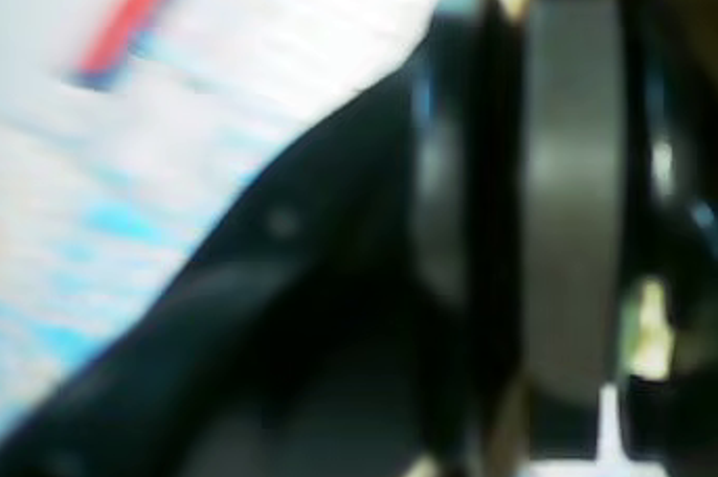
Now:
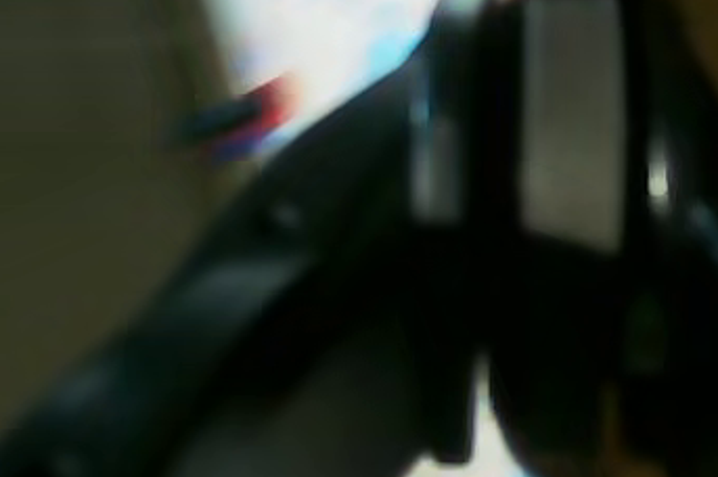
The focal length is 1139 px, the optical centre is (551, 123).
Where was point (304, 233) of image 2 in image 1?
on the gripper
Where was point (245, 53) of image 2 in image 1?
out of view
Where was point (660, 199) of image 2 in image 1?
on the gripper
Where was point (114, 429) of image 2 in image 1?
on the gripper
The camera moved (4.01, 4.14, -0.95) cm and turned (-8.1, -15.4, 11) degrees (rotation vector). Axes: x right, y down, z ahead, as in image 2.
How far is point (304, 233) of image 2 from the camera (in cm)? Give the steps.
Same point in image 1: it moves with the camera, so can't triangulate
Depth by eye: about 8.5 cm
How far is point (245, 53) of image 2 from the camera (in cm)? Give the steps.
Same point in image 1: out of view, so can't triangulate
Depth by eye: about 86.3 cm
